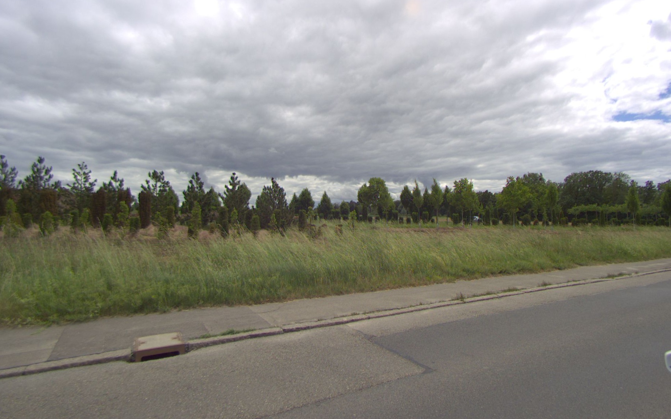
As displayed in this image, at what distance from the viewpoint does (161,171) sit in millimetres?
27840

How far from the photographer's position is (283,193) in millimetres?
26447

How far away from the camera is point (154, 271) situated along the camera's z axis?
20.4ft

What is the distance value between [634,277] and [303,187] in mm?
49172

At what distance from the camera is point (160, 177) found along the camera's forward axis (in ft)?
91.8

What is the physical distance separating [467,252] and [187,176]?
2341 cm

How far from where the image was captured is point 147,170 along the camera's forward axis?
89.8 ft

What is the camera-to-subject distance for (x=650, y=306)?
19.8 feet

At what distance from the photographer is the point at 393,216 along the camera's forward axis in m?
50.0

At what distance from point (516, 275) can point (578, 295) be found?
76.8 inches

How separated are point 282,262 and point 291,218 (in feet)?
63.9

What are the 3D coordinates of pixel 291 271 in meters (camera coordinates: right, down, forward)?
(-0.92, 1.22, 7.39)

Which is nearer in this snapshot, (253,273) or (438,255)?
(253,273)

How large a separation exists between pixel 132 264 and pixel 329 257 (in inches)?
153

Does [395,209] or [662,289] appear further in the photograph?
[395,209]

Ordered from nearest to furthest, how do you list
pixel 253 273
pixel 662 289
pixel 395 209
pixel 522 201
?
pixel 253 273 < pixel 662 289 < pixel 522 201 < pixel 395 209

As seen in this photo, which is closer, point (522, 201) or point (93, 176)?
point (93, 176)

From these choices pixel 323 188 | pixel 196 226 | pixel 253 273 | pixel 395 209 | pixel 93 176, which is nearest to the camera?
pixel 253 273

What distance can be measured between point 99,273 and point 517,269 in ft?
31.9

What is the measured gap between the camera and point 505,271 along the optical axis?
31.0ft

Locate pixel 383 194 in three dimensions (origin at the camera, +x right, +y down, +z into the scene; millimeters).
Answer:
(4756, -1422, 34984)

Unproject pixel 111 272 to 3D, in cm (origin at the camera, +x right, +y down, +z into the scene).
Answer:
(-367, 100, 585)

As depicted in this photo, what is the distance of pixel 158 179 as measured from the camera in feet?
91.6
